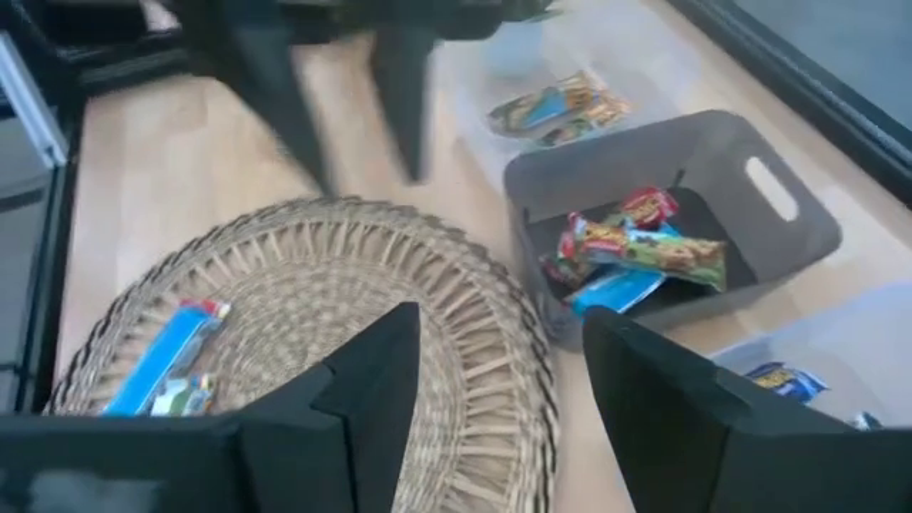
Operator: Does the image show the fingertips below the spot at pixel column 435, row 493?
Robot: no
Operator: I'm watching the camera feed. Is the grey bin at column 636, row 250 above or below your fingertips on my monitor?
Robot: above
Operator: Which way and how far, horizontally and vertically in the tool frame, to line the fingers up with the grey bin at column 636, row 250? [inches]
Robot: right 4.9 / down 2.3
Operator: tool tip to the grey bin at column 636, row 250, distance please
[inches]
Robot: 10.6
